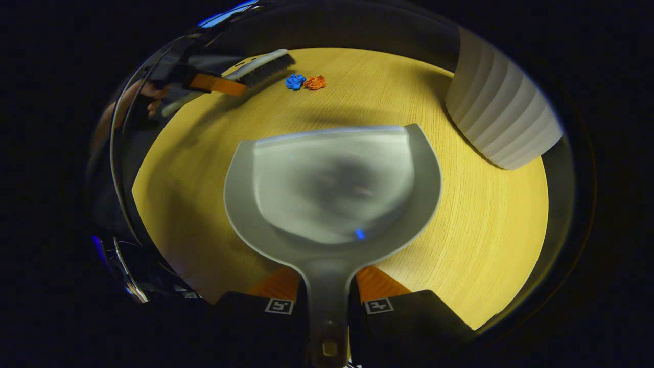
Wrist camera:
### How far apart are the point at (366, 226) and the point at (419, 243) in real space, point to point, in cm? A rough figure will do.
6 cm

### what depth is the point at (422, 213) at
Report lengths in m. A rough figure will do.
0.11 m

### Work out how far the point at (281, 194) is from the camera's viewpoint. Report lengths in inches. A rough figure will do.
7 in

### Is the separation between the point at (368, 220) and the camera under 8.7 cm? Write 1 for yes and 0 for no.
0

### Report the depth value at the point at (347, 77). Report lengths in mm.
218 mm

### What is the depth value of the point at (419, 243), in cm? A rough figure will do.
13 cm

